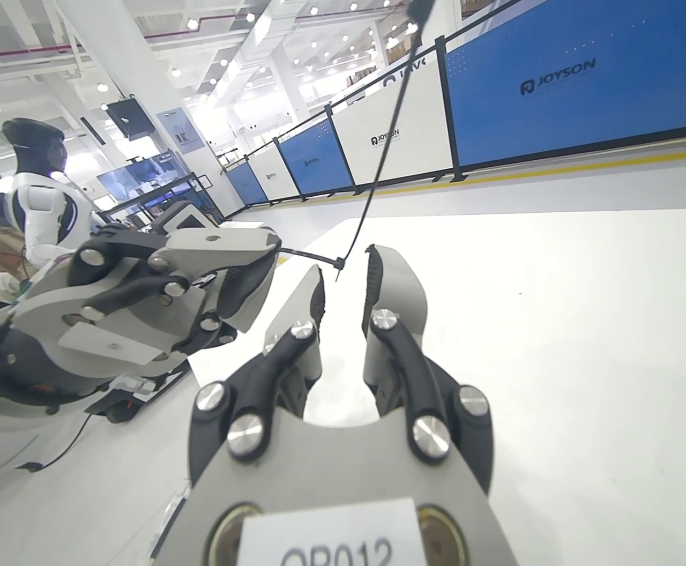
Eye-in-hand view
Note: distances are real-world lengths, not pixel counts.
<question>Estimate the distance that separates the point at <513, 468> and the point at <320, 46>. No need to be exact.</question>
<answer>About 281 inches apart.</answer>
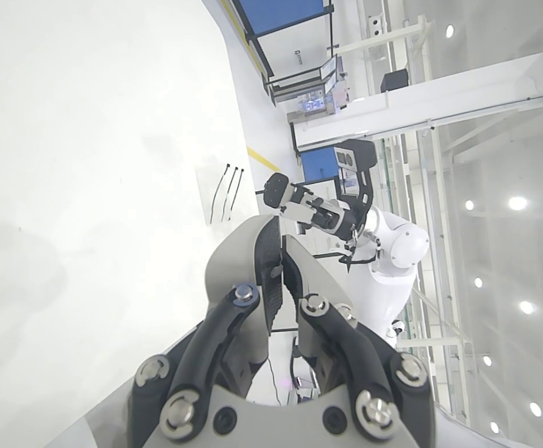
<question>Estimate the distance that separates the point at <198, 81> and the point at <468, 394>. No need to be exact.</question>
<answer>About 264 inches apart.</answer>
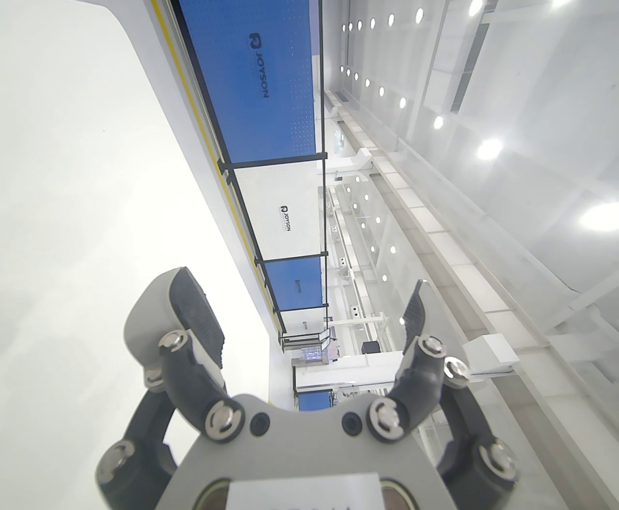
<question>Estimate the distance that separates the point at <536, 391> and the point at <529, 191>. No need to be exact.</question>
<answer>About 106 inches apart.</answer>
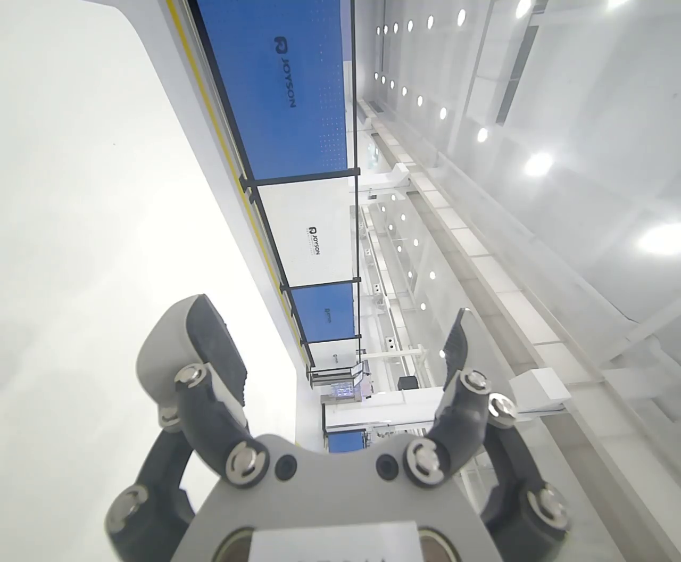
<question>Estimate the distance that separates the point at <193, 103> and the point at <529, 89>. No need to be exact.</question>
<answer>About 173 inches apart.</answer>
